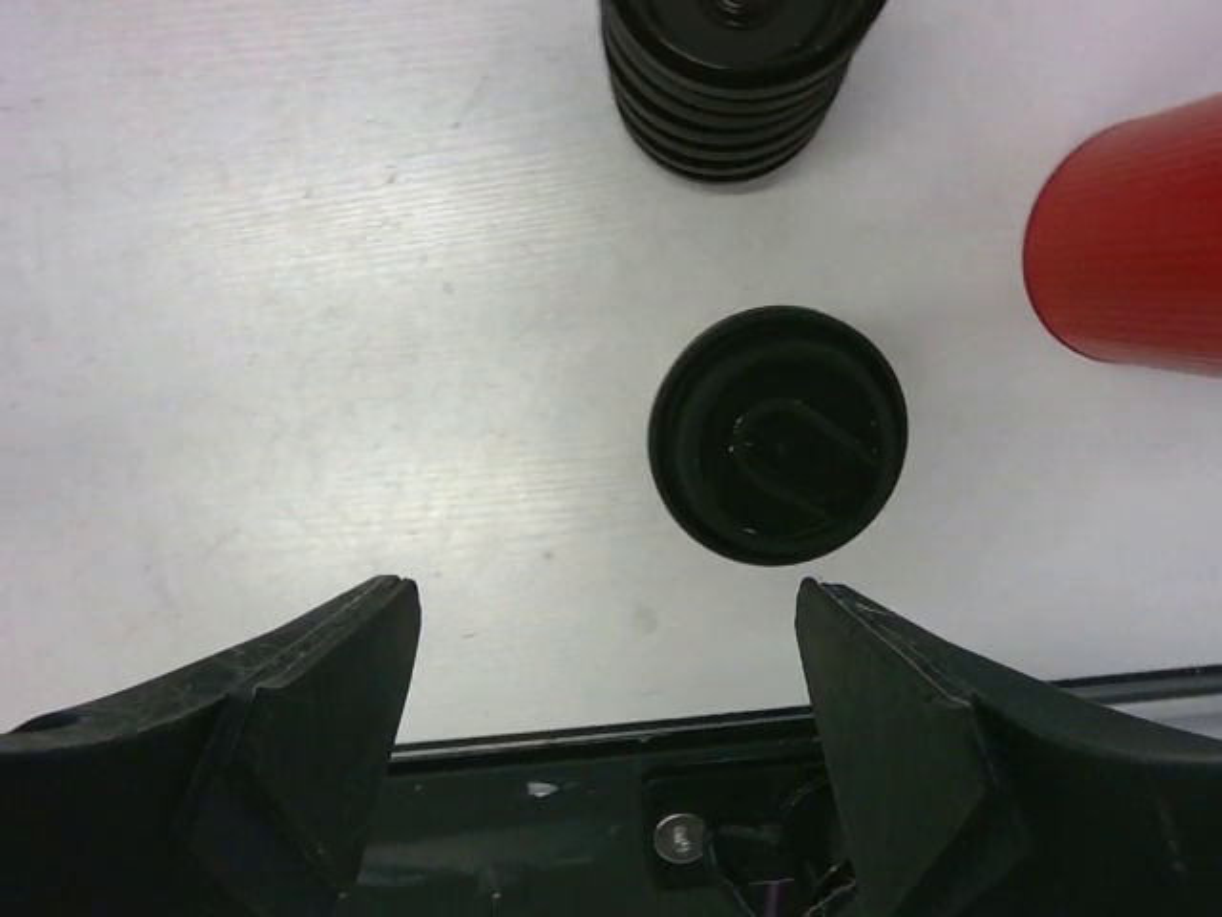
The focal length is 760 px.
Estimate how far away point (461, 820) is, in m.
0.395
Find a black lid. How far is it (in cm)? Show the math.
Position in the image: (778, 425)
Opposite edges: (685, 529), (870, 344)
Apparent size = sqrt((870 - 685)^2 + (529 - 344)^2) = 262 px
Real size ≈ 8.6 cm
Distance = focal length * real size / apparent size = 760 * 8.6 / 262 = 24.9 cm
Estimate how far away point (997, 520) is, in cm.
36.0
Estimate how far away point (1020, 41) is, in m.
0.313
